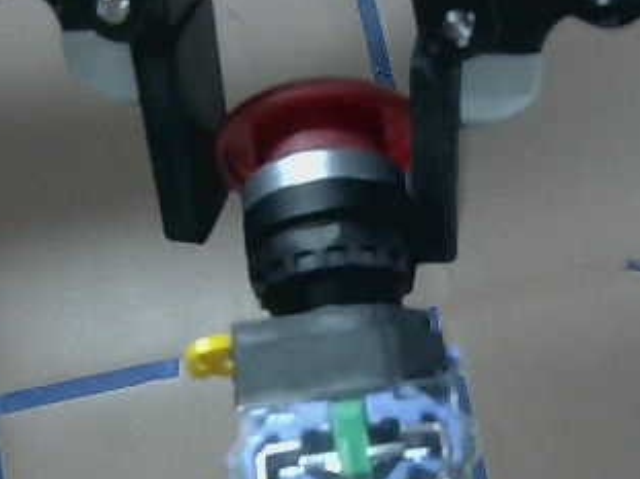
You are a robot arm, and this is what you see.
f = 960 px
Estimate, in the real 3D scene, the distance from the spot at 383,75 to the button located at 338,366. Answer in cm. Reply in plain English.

Roughly 37.7cm in a straight line.

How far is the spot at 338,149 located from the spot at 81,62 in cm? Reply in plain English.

approx 4.7cm

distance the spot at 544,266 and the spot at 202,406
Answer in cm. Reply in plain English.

Approximately 19.0cm.

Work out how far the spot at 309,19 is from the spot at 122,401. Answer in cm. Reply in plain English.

The distance is about 23.1cm.

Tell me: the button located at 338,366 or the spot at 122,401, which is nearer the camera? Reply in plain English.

The button located at 338,366.

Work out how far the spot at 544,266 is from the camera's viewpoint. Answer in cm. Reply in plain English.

Depth: 49.1cm.

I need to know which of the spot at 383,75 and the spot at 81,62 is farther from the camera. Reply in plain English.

Looks like the spot at 383,75.

